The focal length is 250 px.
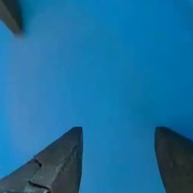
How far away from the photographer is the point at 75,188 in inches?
3.48

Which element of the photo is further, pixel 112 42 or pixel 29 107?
pixel 29 107

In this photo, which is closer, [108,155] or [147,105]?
[147,105]

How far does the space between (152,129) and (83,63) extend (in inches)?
2.12

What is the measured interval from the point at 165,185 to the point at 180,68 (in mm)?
45

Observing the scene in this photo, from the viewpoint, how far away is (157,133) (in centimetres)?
10.2

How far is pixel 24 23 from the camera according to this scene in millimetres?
167

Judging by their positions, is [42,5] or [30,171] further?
[42,5]

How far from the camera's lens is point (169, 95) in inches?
3.92

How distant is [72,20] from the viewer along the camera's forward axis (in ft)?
0.44

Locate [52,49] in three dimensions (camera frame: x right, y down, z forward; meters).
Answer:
(-0.028, -0.029, 0.156)

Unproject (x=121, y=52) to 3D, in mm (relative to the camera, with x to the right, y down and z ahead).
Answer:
(11, -20, 114)

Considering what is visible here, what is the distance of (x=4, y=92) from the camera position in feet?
0.67

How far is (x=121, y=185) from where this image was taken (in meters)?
0.13

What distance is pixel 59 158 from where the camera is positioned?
0.07m

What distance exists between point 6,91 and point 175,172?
156mm

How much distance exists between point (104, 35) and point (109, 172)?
7.3cm
